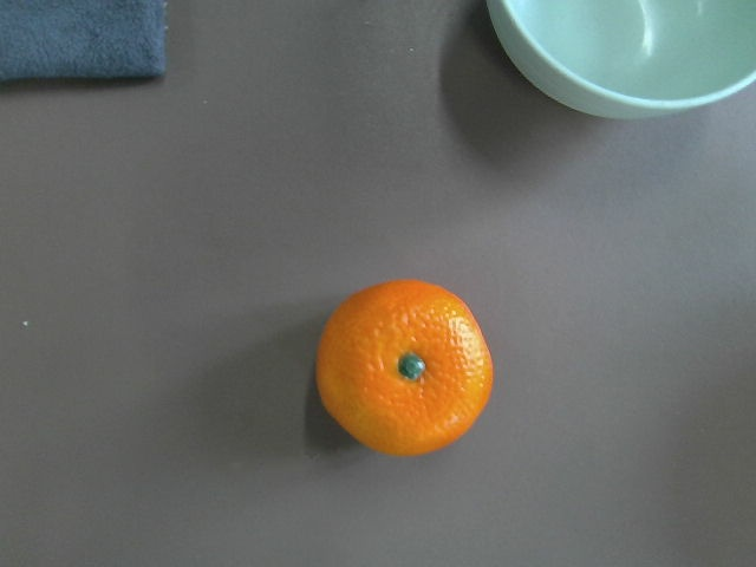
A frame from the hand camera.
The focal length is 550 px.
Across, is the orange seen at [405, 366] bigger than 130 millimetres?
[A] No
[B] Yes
A

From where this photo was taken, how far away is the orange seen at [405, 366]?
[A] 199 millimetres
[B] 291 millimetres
A

